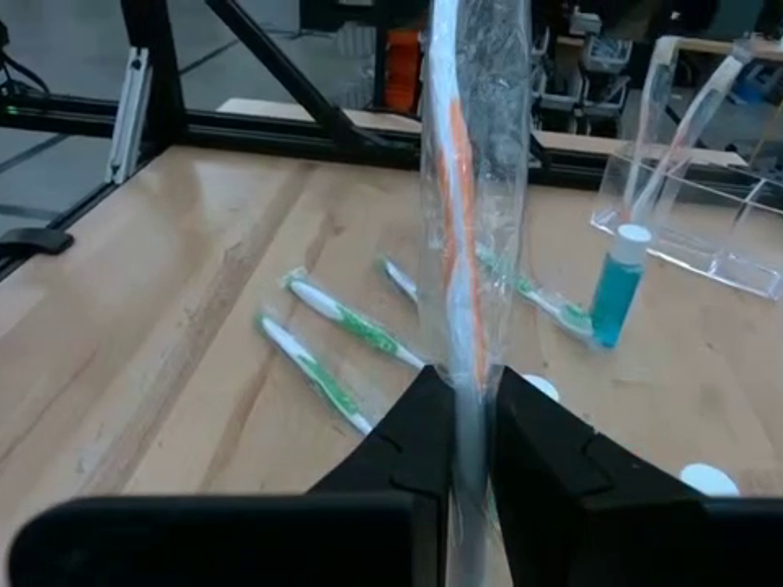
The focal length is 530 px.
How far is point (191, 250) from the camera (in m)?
0.45
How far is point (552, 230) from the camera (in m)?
0.53
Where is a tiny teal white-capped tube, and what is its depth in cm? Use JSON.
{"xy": [619, 279], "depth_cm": 36.2}
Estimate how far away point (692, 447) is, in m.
0.32
